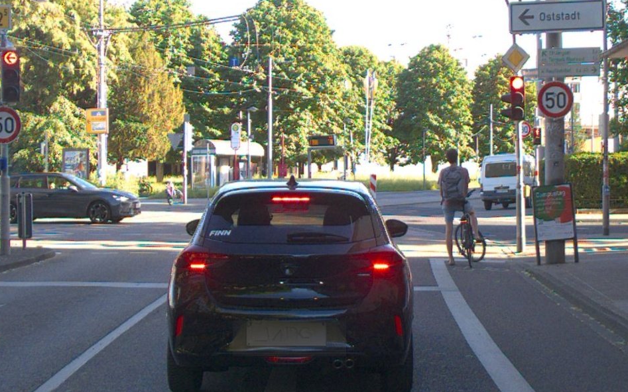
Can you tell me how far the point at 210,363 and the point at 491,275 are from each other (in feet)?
30.8

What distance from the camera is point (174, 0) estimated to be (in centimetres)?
7660

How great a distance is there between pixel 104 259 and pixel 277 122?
190 ft

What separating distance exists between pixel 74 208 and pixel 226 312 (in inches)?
961

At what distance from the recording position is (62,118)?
60326 millimetres

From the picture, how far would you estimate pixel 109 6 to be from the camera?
6109 cm

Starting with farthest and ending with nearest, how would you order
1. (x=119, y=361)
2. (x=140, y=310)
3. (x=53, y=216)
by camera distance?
(x=53, y=216), (x=140, y=310), (x=119, y=361)

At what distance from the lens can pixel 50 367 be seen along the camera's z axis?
27.7ft

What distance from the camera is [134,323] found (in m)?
10.8

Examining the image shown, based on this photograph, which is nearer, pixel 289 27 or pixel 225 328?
pixel 225 328

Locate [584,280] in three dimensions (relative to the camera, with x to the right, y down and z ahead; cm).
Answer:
(352, 105, 1391)

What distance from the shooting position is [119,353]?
351 inches

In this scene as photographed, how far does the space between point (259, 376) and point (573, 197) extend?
30.5 m

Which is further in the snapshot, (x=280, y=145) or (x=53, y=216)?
(x=280, y=145)

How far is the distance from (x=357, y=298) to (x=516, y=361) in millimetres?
2303

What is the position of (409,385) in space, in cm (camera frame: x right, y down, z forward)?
(63, 119, 703)

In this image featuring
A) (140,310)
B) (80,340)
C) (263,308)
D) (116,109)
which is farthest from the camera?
(116,109)

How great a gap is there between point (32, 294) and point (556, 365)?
714cm

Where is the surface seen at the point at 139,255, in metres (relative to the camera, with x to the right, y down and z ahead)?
(-3.06, 1.00, 18.88)

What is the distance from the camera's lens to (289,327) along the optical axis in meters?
6.90

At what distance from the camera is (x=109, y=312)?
455 inches

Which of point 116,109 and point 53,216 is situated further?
point 116,109

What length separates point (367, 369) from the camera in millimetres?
7378
